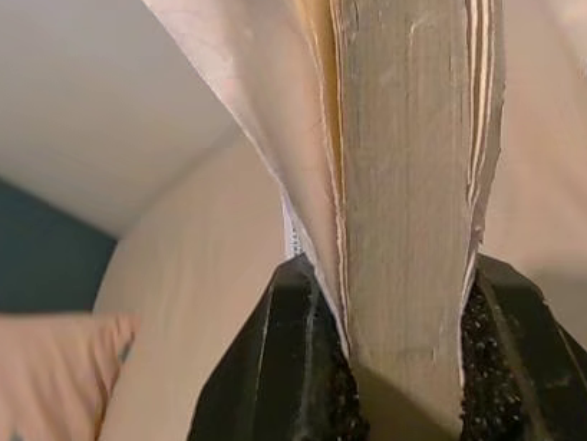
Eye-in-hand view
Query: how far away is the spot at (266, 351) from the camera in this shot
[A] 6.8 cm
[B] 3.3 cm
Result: A
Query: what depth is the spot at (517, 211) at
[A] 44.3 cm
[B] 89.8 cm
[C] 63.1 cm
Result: A
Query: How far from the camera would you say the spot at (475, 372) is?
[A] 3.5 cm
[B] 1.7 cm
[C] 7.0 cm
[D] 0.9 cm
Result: C
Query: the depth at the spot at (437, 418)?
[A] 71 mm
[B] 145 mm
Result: A
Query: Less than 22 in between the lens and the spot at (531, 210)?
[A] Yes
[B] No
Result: A
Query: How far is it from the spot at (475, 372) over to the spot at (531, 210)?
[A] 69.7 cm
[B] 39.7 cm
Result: B
